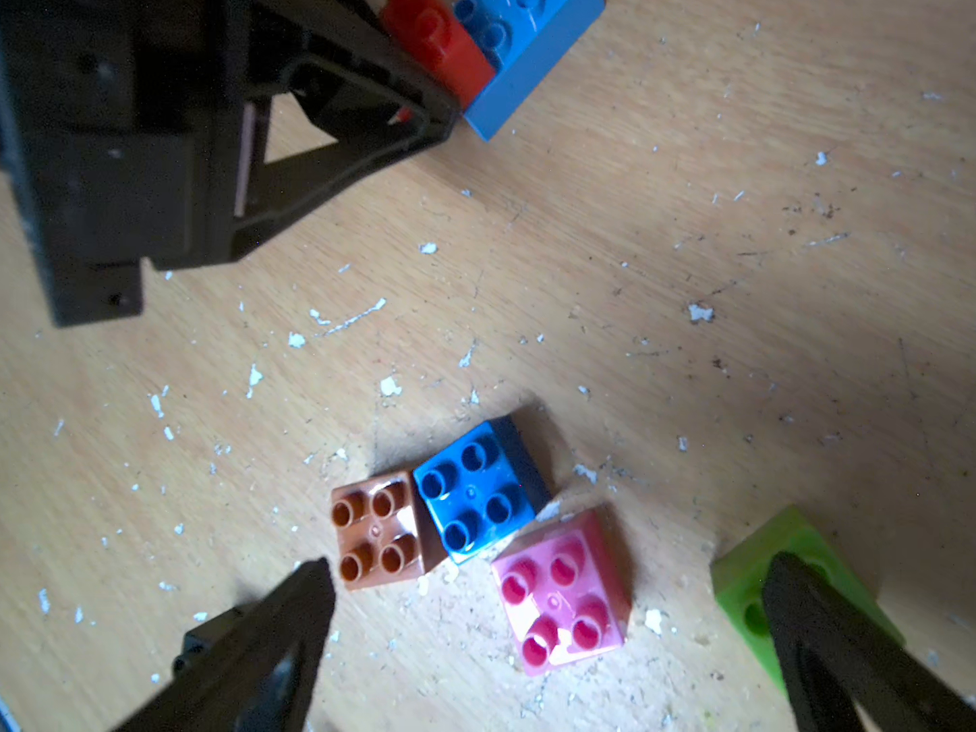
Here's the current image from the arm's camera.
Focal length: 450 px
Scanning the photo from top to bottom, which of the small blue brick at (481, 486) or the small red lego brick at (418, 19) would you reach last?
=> the small blue brick
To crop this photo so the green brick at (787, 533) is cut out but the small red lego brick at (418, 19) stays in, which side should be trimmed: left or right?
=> right
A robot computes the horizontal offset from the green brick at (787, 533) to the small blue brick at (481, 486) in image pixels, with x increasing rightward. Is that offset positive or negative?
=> negative
